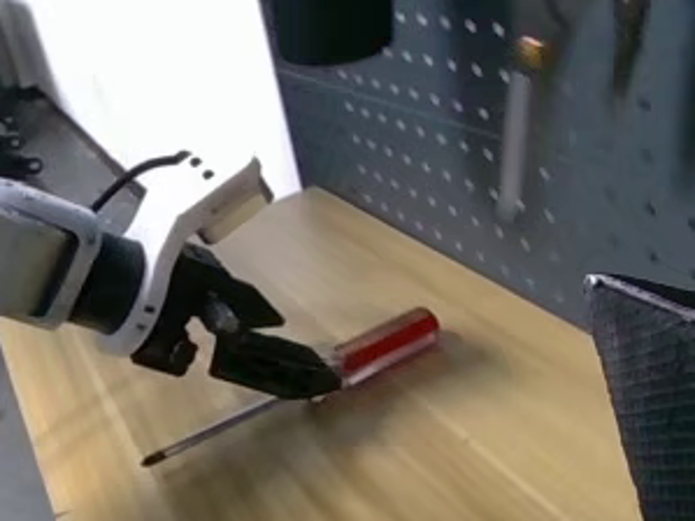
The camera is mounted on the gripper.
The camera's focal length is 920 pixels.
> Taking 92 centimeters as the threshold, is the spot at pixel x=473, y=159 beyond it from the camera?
no
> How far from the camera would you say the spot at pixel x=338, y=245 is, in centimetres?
69.0 centimeters
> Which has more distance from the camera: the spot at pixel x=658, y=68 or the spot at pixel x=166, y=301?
the spot at pixel x=166, y=301
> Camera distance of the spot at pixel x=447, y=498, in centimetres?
42.9 centimeters
